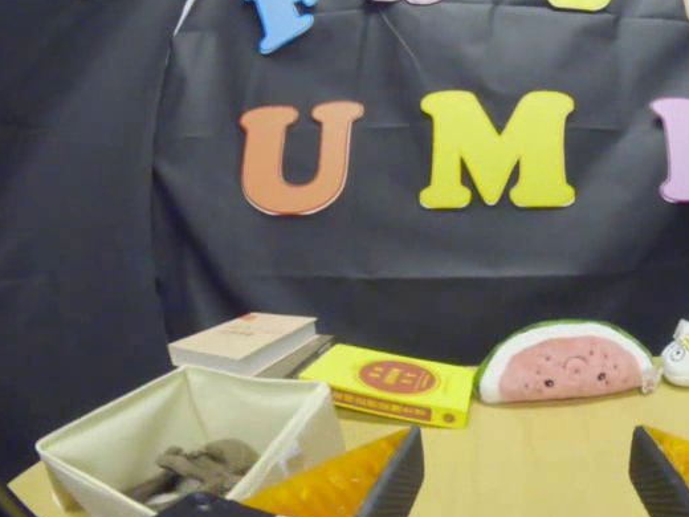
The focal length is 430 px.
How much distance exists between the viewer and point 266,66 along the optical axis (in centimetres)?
114.2

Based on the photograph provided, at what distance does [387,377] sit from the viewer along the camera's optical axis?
0.67m

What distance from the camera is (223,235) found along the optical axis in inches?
44.46

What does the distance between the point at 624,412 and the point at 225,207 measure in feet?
3.48

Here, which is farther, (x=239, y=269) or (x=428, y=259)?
(x=239, y=269)

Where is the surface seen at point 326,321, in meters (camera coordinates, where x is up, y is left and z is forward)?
(-0.173, 0.051, 1.054)

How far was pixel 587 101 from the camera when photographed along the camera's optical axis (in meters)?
0.84

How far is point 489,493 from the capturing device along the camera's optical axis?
0.40 meters

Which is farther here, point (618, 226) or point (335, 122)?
point (335, 122)

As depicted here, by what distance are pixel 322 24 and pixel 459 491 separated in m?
1.28

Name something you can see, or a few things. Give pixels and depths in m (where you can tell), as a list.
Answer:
- open cream fabric box (115, 431)
- watermelon-slice plush (566, 365): 0.575 m
- flat yellow box (394, 385): 0.643 m

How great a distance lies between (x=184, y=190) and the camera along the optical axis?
115.9cm

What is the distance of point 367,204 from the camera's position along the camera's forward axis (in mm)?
1023

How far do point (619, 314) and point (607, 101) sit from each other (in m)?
0.61

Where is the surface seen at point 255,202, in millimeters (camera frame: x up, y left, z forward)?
(161, 248, 1115)

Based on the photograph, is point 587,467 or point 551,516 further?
point 587,467

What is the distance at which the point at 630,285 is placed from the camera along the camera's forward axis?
2.702 feet

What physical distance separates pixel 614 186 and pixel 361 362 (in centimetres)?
71.3
